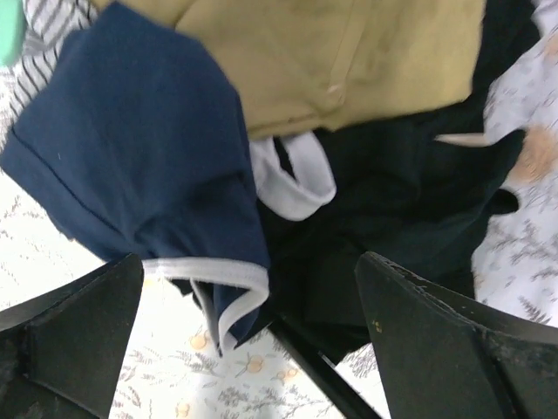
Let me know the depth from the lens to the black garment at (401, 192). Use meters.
The camera is 0.21m from the black garment at (401, 192).

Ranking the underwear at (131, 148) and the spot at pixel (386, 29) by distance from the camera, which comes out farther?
The spot at pixel (386, 29) sits farther back.

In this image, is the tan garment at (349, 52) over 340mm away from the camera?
No.

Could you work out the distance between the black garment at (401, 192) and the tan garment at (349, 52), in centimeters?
Around 8cm, point to point.

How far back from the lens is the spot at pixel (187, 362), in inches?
Depth: 11in.

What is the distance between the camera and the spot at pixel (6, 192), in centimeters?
23cm.

